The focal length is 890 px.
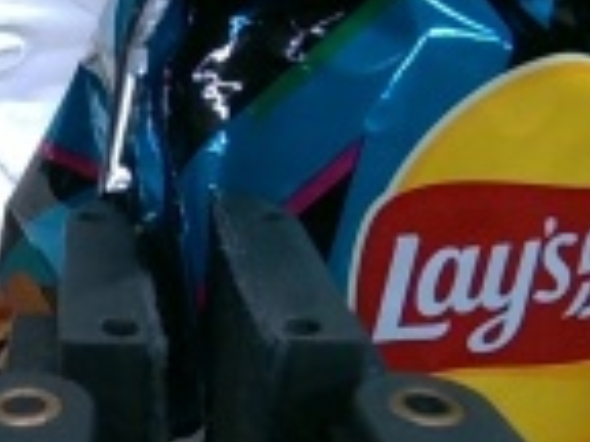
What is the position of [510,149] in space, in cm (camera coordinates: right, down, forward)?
(2.9, -1.0, 13.8)

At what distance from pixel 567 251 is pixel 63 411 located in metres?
0.10

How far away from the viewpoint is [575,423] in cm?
17.3

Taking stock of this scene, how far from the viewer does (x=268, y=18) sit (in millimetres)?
117

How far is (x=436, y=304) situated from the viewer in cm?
14.4

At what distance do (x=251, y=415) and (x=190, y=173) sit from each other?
1.57 inches

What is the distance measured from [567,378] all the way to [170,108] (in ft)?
0.30

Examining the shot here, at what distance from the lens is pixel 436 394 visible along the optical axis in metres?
0.08

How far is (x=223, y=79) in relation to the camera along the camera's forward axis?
115 mm

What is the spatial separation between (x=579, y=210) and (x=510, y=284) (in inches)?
0.59

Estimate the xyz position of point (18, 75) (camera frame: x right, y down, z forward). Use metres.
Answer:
(-0.116, -0.062, 0.363)

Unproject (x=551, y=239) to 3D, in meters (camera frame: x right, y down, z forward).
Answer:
(0.038, 0.003, 0.149)

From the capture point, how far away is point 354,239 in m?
0.13

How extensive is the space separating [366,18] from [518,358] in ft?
0.22

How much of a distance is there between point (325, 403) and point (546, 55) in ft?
0.24

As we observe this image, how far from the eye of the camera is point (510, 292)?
151 mm

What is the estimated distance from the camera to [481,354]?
0.502 ft

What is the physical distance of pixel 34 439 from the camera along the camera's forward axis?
6.6 centimetres
